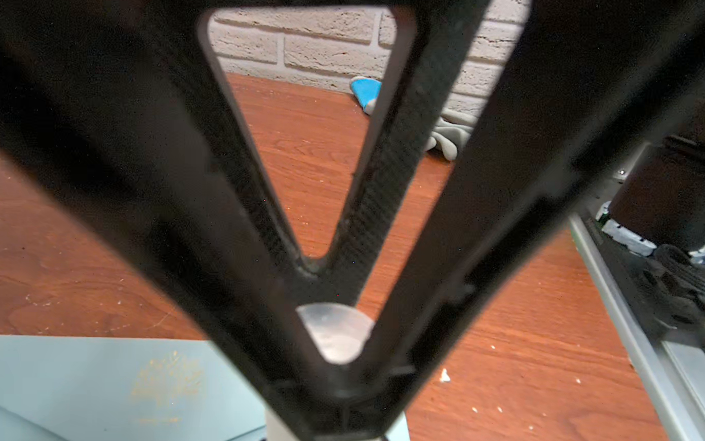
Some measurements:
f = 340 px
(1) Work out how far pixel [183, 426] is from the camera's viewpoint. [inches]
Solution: 5.3 inches.
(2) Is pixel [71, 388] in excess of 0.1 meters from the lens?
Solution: Yes.
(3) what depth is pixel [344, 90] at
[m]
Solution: 0.595 meters.
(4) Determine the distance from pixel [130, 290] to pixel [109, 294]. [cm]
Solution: 1.1 centimeters.
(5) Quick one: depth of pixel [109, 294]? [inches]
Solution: 7.3 inches.
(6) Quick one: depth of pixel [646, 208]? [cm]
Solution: 26.9 centimeters.
